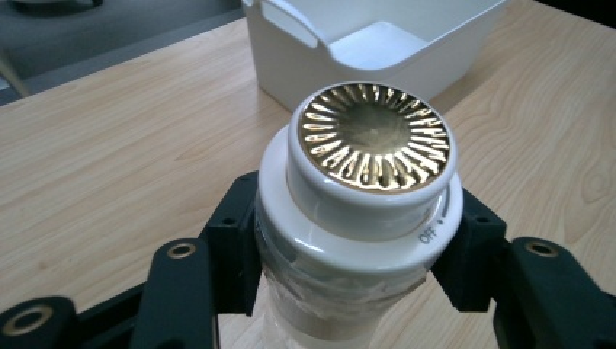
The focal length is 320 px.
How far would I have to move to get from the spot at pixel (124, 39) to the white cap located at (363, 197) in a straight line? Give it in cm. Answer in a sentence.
From the spot at pixel (124, 39) to the white cap located at (363, 197) it is 181.4 cm.
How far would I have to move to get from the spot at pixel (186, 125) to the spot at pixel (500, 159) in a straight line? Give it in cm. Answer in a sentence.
From the spot at pixel (186, 125) to the spot at pixel (500, 159) it is 31.7 cm.
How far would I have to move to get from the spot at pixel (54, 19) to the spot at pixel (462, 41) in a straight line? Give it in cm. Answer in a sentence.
From the spot at pixel (54, 19) to the spot at pixel (462, 41) it is 201.3 cm.
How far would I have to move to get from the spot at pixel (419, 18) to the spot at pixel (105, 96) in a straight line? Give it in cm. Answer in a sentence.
From the spot at pixel (419, 18) to the spot at pixel (105, 96) it is 40.5 cm.
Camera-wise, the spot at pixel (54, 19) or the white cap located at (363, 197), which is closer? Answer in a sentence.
Between the white cap located at (363, 197) and the spot at pixel (54, 19), the nearer to the camera turns out to be the white cap located at (363, 197).
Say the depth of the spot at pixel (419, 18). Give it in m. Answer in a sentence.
Relative to the camera, the spot at pixel (419, 18) sits at a depth of 0.429 m.
